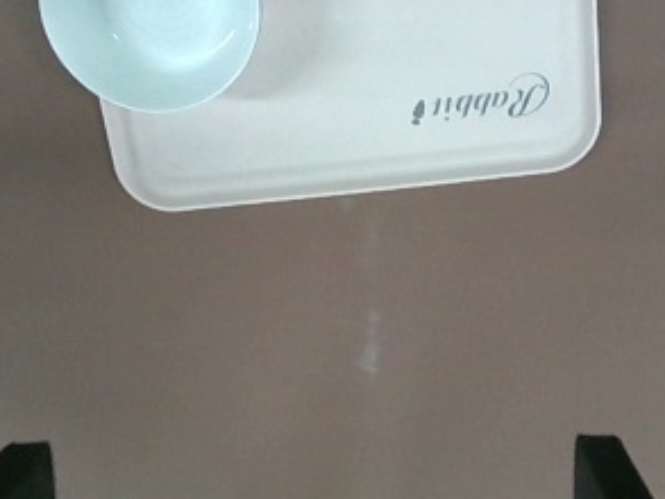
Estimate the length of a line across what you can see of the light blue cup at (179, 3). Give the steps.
Physical size: about 11.9 cm
Edges: (39, 3), (259, 3)
Apparent size = 259 - 39 = 220 px
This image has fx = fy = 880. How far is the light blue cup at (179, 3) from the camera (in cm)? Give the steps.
Depth = focal length * physical size / apparent size = 880 * 11.9 / 220 = 47.6 cm
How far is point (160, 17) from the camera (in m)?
0.519
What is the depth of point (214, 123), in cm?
55.8
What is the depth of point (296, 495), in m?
0.653
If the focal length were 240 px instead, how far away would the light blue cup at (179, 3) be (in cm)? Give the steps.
Depth = focal length * physical size / apparent size = 240 * 11.9 / 220 = 13.0 cm
